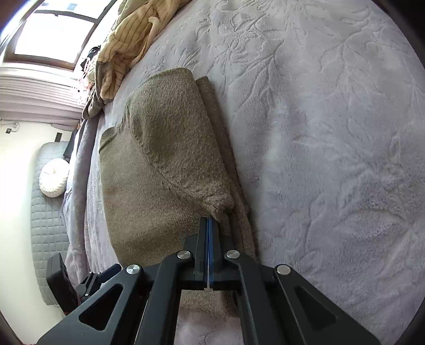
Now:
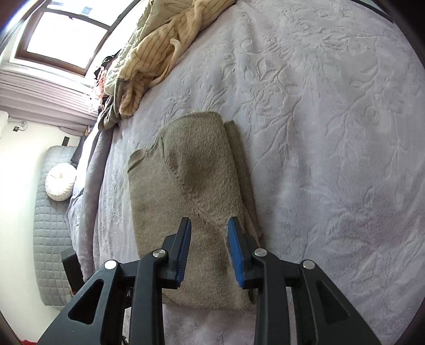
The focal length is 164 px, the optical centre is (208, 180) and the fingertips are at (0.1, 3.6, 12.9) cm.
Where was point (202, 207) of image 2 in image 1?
[172, 178]
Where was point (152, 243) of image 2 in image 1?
[122, 230]
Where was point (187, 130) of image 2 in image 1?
[153, 90]
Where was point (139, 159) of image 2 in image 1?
[111, 137]
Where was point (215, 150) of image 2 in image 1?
[185, 106]
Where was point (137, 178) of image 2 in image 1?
[108, 157]
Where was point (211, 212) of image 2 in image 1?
[185, 184]
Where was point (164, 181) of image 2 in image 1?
[132, 154]
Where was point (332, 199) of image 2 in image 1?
[343, 152]
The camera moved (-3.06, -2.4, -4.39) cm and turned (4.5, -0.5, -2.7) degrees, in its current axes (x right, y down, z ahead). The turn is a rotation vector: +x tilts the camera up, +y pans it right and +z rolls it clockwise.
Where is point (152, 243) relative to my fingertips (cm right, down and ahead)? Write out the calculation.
Match in image 1: (122, 230)
Lens distortion: too large to triangulate
Depth by eye ≈ 23.0 cm
Right of the camera ≈ -8.6 cm
Down from the camera ≈ 9.7 cm
From the fingertips = (right, down, depth) − fingertips = (-8.6, 9.7, 23.0) − (0.1, 3.6, 12.9) = (-8.7, 6.1, 10.1) cm
Between the fingers? no
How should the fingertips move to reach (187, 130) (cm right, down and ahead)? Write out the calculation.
Match in image 1: (153, 90)
Lens distortion: too large to triangulate
Depth by eye ≈ 20.8 cm
Right of the camera ≈ -2.7 cm
Down from the camera ≈ -6.7 cm
From the fingertips = (right, down, depth) − fingertips = (-2.7, -6.7, 20.8) − (0.1, 3.6, 12.9) = (-2.8, -10.3, 7.9) cm
Between the fingers? no
